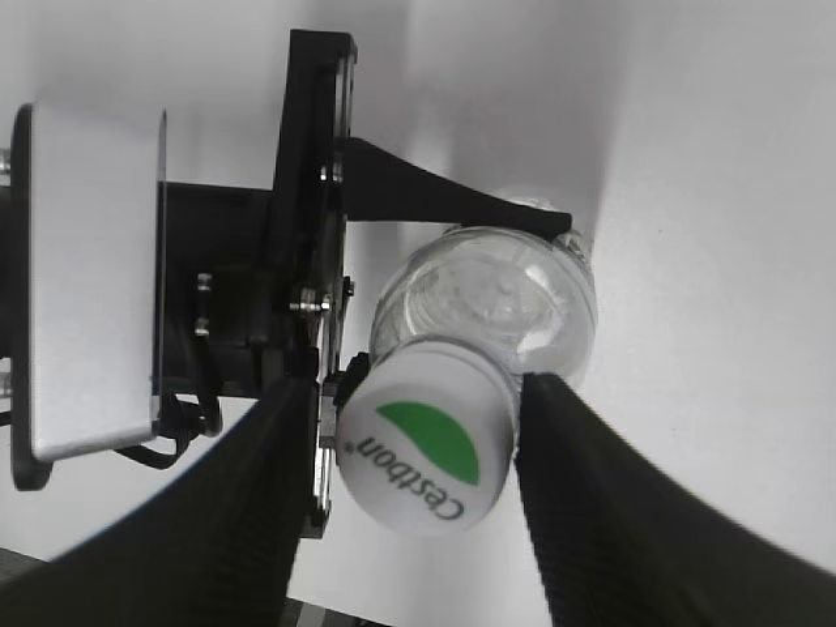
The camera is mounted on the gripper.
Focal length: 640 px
Seen from the camera, which is farther off, the bottle at (491, 306) or the white cap at (425, 430)? Use a full sentence. Answer: Comparing the bottle at (491, 306) with the white cap at (425, 430), the object at greater depth is the bottle.
Determine the physical width of the white cap at (425, 430). Use a full sentence. Answer: Measured across, the white cap at (425, 430) comes to 3 centimetres.
